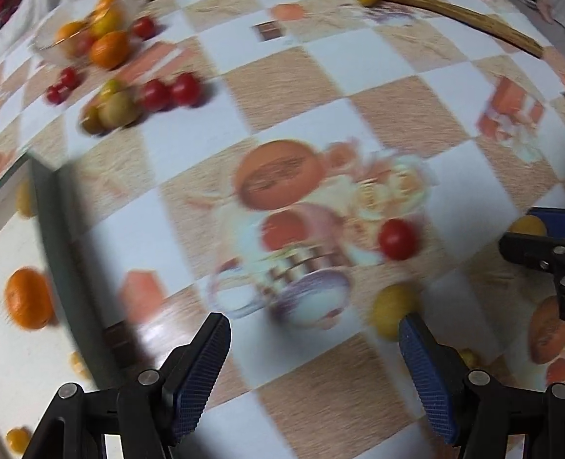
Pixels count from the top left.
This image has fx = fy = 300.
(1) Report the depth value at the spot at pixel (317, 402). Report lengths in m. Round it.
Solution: 0.14
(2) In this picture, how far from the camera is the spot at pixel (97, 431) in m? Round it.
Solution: 0.06
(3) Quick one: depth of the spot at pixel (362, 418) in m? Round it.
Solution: 0.13
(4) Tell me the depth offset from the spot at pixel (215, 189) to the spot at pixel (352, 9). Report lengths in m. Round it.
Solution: 0.04
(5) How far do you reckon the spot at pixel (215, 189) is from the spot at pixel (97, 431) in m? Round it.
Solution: 0.14
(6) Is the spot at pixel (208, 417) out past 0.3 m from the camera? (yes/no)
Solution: no
